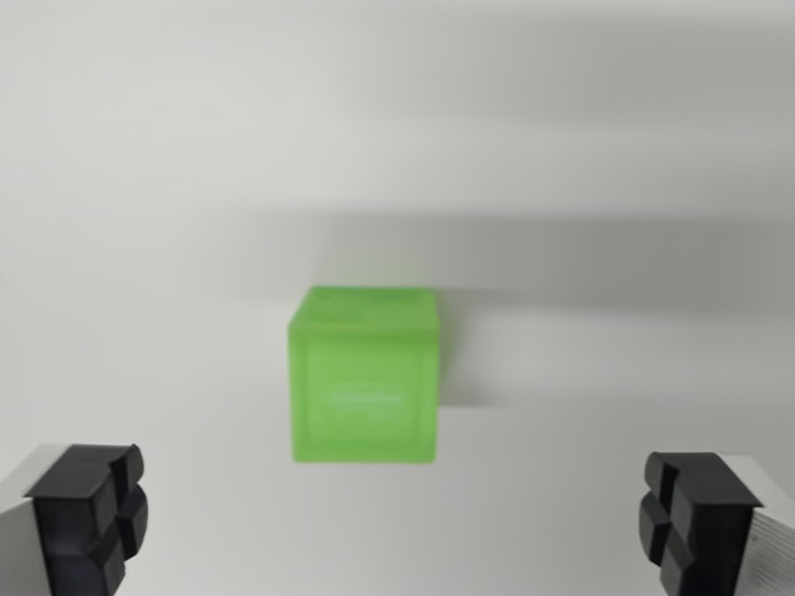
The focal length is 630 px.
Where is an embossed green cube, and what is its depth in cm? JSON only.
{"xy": [363, 342], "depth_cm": 21.3}
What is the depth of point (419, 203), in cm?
25.2
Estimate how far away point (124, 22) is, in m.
0.235
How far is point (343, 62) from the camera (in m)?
0.238
